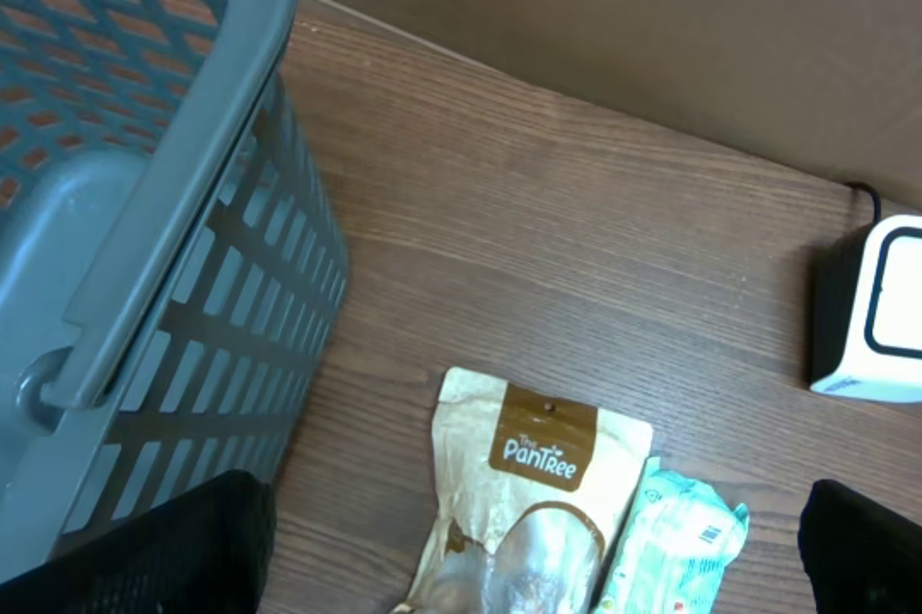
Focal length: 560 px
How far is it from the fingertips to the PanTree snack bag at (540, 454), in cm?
28.0 centimeters
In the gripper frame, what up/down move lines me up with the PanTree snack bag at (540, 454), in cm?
17.7 centimeters down
